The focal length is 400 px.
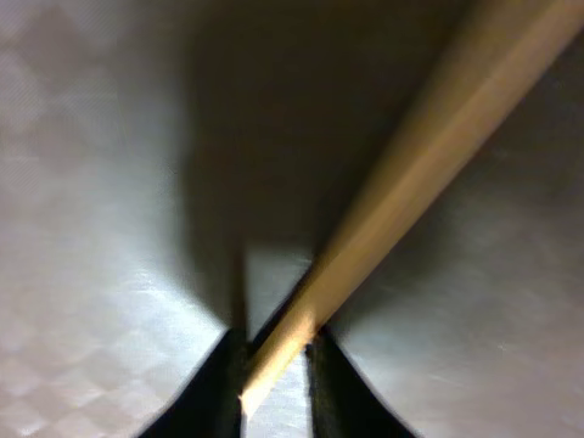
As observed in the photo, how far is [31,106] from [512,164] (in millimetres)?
97

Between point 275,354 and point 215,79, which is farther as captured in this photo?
point 275,354

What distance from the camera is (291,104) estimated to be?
0.248ft

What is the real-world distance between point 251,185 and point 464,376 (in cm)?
7.3

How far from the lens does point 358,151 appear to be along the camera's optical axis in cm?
7.9

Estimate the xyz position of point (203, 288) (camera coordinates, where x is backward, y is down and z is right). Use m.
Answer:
(-0.093, 0.017, -0.021)

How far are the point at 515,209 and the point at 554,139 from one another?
0.60 inches

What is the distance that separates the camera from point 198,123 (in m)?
0.077

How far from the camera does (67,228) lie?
88 mm

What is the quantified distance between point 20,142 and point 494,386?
0.414 feet

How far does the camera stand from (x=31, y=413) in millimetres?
114

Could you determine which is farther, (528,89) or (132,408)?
(132,408)

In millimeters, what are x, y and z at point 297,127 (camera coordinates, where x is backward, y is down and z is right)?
(-77, -18, 1)

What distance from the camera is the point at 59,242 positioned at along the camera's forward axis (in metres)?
0.089

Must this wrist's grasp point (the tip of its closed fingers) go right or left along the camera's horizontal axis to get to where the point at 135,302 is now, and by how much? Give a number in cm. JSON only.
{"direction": "left", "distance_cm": 3.3}

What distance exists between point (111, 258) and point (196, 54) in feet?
0.166

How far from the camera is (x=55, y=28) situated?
70mm

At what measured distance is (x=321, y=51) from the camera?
0.072 m

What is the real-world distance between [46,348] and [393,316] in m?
0.092

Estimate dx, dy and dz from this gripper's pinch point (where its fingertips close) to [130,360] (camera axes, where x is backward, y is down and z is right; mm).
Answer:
(-9, 4, -38)

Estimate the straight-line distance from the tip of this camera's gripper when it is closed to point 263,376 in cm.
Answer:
1.1

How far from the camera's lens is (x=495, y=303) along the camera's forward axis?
93 millimetres

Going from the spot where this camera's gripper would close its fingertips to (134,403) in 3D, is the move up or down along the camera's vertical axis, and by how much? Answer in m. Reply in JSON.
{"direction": "down", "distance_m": 0.018}

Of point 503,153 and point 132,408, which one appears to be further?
point 132,408

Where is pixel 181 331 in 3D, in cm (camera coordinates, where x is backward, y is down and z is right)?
(-9.9, 2.9, -2.8)
